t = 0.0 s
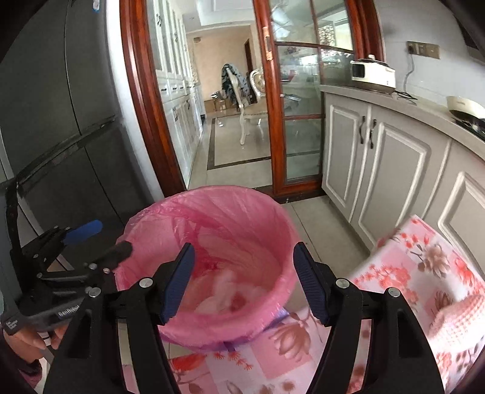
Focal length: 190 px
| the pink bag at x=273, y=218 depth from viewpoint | 10.1 inches. |
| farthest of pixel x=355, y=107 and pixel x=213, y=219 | Pixel x=355, y=107. |
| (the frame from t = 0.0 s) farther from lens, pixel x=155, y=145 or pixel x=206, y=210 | Pixel x=155, y=145. |
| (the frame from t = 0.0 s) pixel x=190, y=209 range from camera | 12.4 inches. |
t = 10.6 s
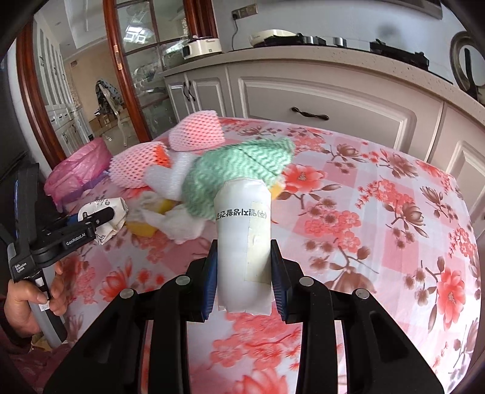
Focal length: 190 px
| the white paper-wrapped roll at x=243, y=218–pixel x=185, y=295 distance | 2.2 inches. |
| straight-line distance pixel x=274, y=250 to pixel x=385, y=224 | 7.1 inches. |
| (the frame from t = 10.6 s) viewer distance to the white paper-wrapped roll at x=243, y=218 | 4.4 inches. |
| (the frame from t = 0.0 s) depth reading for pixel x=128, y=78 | 27.0 inches. |
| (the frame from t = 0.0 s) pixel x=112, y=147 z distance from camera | 28.1 inches. |
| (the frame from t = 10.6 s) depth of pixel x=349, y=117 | 15.9 inches. |
